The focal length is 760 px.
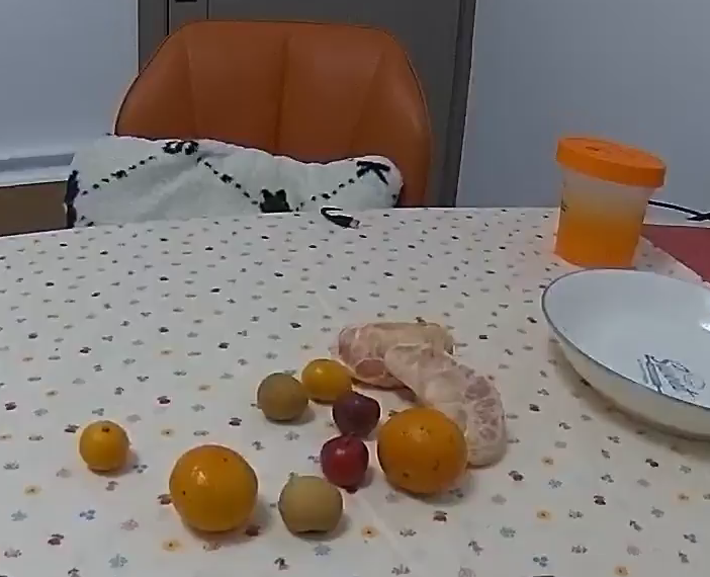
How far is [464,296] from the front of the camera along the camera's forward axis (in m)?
0.575

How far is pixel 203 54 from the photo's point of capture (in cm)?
111.9

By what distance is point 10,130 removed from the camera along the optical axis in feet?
5.499

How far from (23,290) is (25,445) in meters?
0.207

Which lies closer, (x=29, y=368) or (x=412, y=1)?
(x=29, y=368)

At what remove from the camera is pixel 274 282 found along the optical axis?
571mm

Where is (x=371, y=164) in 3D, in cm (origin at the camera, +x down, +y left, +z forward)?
(-17.5, -2.5, 105.7)

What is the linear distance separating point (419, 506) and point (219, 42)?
956 millimetres

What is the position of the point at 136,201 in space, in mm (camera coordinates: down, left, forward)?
(-123, 294, 994)

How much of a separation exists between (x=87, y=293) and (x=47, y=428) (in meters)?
0.175

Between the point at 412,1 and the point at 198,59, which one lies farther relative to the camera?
the point at 412,1

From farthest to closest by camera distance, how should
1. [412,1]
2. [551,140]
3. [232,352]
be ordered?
[412,1] > [551,140] > [232,352]

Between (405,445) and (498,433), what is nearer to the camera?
(405,445)

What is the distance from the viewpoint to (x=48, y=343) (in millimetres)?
457

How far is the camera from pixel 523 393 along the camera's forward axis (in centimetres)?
45.1

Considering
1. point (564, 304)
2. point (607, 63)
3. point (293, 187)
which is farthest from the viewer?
point (607, 63)

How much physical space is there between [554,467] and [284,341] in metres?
0.191

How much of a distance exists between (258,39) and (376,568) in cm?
99.7

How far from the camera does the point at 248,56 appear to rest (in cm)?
113.2

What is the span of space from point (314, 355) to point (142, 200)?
1.994 ft

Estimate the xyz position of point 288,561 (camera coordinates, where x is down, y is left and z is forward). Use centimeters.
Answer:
(11.5, 2.7, 30.4)

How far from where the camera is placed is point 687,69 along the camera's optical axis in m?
1.265

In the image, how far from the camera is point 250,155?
3.458 ft
